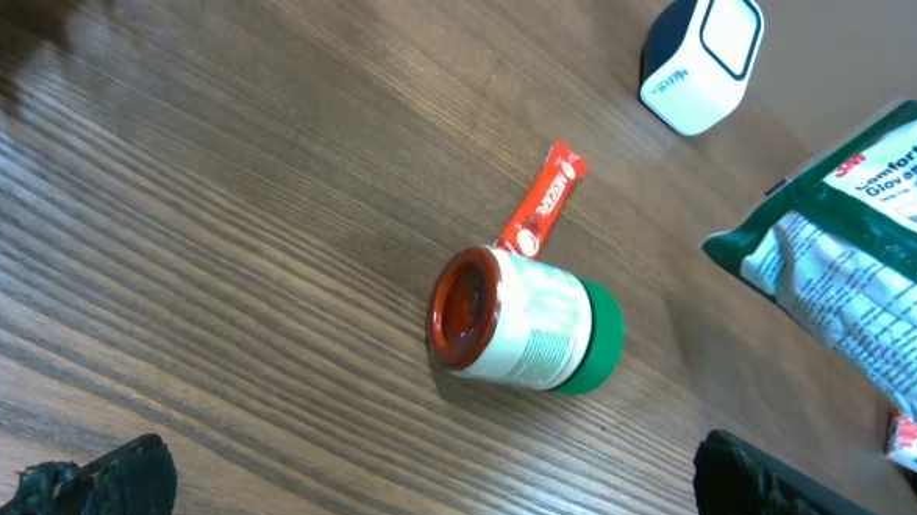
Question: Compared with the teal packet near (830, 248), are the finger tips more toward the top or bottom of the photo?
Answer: Bottom

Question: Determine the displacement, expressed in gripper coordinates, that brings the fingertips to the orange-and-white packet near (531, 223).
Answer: 6.2 cm to the right, 4.0 cm down, 24.6 cm forward

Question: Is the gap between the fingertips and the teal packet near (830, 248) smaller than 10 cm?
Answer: No

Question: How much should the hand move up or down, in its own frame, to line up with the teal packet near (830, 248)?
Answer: 3.3 cm down

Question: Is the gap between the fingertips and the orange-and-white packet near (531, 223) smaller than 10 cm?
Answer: No

